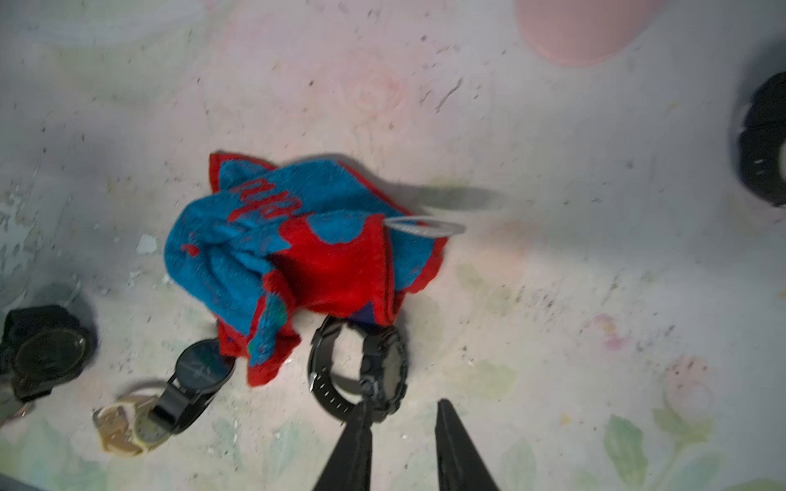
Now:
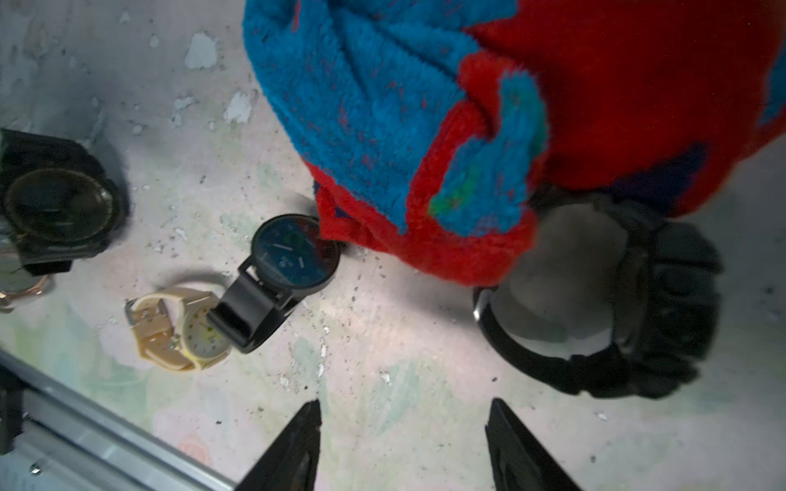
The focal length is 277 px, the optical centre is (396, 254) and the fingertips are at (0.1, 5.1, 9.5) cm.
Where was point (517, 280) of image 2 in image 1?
[343, 360]
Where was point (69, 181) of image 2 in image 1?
[56, 337]
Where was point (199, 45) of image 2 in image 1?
[145, 240]
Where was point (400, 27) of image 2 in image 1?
[240, 255]
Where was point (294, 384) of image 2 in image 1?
[217, 451]
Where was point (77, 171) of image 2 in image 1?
[61, 329]
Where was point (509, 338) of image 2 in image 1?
[339, 396]
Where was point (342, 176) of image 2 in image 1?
[227, 320]
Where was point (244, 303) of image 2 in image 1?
[171, 403]
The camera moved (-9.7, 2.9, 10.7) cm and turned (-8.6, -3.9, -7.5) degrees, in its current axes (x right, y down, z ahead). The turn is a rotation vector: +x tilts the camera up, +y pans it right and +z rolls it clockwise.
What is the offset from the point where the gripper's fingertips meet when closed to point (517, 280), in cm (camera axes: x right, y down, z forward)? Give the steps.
In image 1: (343, 360)
Lens distortion: small
Corrected for the turn = (343, 360) rotated by (8.6, 3.9, 7.5) degrees = (354, 308)
Disparity in x = 354 − 517 = -163 px
Pixels from centre = 354 − 396 = -42 px
Depth = (focal length × move right − pixels from centre × move ahead) ÷ disparity = (277 × (-9.7) − (-42) × 10.7) ÷ (-163) = (-2686.9 − (-449.4)) ÷ (-163) = -2237.5 ÷ (-163) = 13.7 cm
Right of the camera = (x − centre x) × depth ÷ focal length = (517 − 396) × 13.7 ÷ 277 = 6.0 cm
Down from the camera = (y − centre y) × depth ÷ focal length = (280 − 254) × 13.7 ÷ 277 = 1.3 cm
Offset = (right, down, depth) − fingertips = (6.0, 1.3, 13.7) − (0.1, 5.1, 9.5) = (5.9, -3.8, 4.2) cm
Would the fingertips close on that exact spot? no
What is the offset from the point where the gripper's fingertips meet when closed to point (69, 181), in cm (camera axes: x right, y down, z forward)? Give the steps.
In image 1: (56, 337)
Lens distortion: small, but non-square pixels can throw off triangulation
Depth by eye ≈ 15.2 cm
Right of the camera ≈ -18.1 cm
Down from the camera ≈ -3.8 cm
Offset = (right, down, depth) − fingertips = (-18.1, -3.8, 15.2) − (0.1, 5.1, 9.5) = (-18.2, -8.9, 5.7) cm
Would the fingertips close on that exact spot? no
